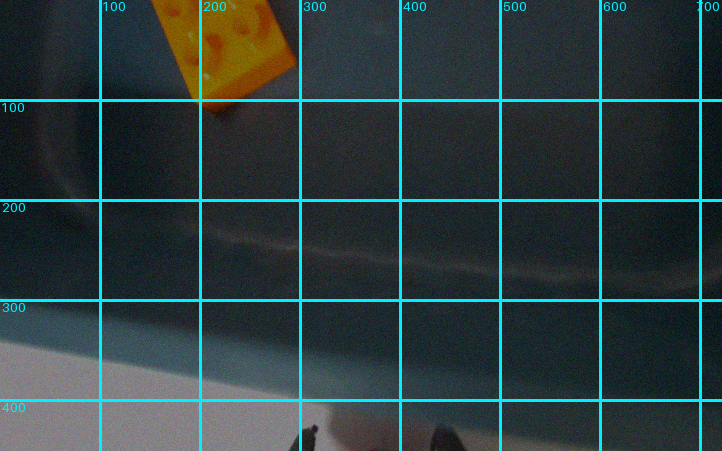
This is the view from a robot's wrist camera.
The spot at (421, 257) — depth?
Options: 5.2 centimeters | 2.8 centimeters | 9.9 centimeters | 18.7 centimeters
9.9 centimeters
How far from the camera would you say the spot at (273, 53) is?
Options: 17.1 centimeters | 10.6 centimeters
10.6 centimeters
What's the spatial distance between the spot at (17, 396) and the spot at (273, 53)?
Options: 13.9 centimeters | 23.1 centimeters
13.9 centimeters
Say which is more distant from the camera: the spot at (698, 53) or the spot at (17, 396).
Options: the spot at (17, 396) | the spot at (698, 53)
the spot at (17, 396)
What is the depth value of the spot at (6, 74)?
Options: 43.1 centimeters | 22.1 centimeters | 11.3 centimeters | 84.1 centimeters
11.3 centimeters
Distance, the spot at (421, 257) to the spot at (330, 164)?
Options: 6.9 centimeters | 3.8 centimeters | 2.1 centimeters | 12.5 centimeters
3.8 centimeters
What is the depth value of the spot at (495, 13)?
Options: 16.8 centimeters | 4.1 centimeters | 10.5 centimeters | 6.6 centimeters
10.5 centimeters
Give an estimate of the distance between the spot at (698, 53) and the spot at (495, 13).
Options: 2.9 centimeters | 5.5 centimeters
5.5 centimeters
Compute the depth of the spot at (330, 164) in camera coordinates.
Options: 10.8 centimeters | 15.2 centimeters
10.8 centimeters
